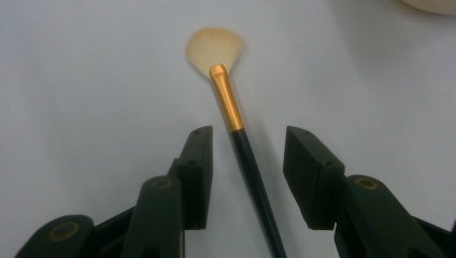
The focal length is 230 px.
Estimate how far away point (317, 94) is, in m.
0.133
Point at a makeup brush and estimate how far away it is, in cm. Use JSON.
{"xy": [215, 44], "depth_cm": 12.4}
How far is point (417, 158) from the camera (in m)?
0.134
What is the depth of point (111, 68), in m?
0.130
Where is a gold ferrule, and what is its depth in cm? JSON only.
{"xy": [218, 74], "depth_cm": 12.3}
